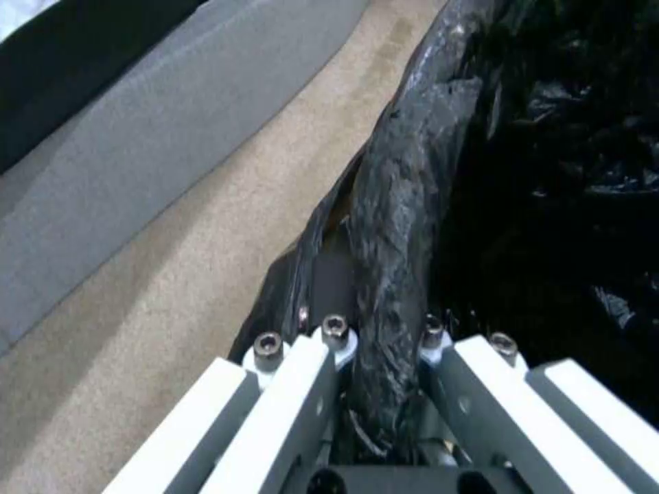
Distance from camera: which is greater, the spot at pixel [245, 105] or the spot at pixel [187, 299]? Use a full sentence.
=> Between the spot at pixel [187, 299] and the spot at pixel [245, 105], the one that lies farther from the camera is the spot at pixel [245, 105].
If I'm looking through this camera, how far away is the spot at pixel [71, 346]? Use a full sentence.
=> Measured from the camera, the spot at pixel [71, 346] is 435 millimeters away.
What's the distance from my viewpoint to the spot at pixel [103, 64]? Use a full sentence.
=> In this image, the depth of the spot at pixel [103, 64] is roughly 366 millimeters.
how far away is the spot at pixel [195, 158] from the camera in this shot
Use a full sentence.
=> From the lens, the spot at pixel [195, 158] is about 536 millimeters away.
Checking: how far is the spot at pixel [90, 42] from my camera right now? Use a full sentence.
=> From the lens, the spot at pixel [90, 42] is about 340 millimeters away.
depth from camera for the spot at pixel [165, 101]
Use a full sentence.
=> The spot at pixel [165, 101] appears at a camera distance of 450 millimeters.
